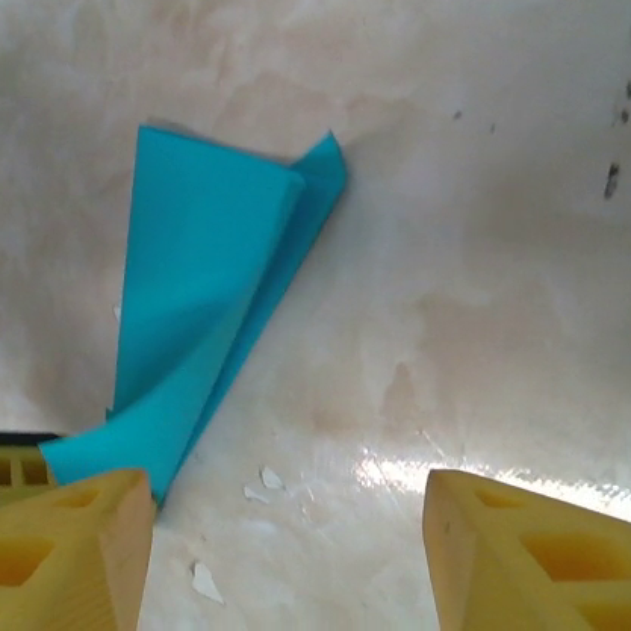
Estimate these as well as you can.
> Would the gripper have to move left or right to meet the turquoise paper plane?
left
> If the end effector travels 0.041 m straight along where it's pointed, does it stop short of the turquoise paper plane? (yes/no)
yes
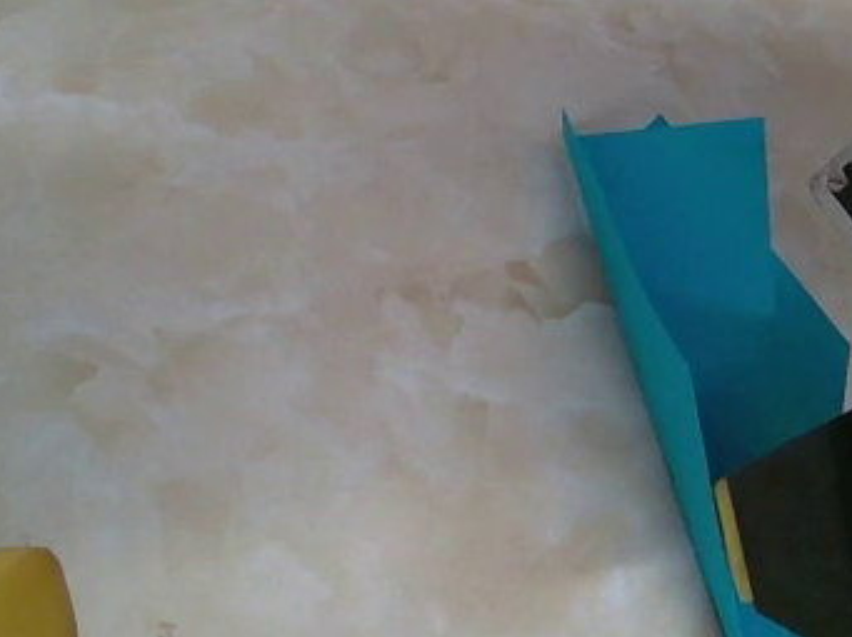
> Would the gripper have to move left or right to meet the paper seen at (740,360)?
right
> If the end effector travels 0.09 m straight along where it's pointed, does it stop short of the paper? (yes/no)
yes
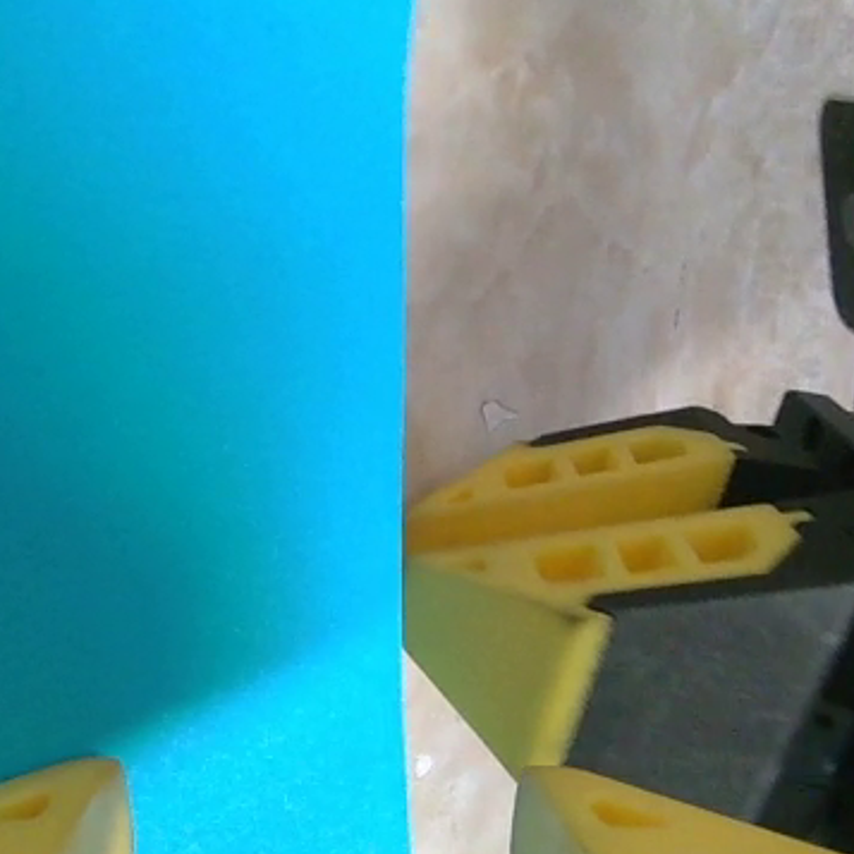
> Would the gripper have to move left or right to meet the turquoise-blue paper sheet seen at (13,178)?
left
